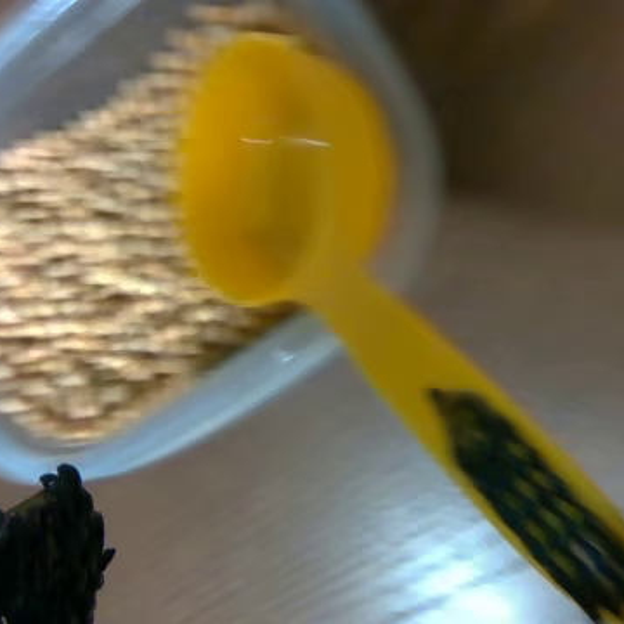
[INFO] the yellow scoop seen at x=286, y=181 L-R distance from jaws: 0.019 metres to the left
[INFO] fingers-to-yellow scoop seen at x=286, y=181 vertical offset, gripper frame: 0.041 metres up
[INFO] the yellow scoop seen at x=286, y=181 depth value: 0.146 metres
